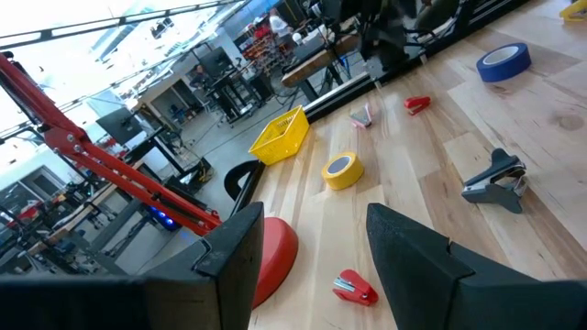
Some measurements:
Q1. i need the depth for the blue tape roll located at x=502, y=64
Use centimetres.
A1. In this image, the depth of the blue tape roll located at x=502, y=64 is roughly 40.6 centimeters.

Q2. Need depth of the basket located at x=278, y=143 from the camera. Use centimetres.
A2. From the lens, the basket located at x=278, y=143 is about 66.4 centimeters away.

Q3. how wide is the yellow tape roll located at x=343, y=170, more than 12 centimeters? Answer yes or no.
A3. no

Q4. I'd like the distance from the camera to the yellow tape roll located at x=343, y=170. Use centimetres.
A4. Along the camera's viewing axis, the yellow tape roll located at x=343, y=170 is 43.6 centimeters out.

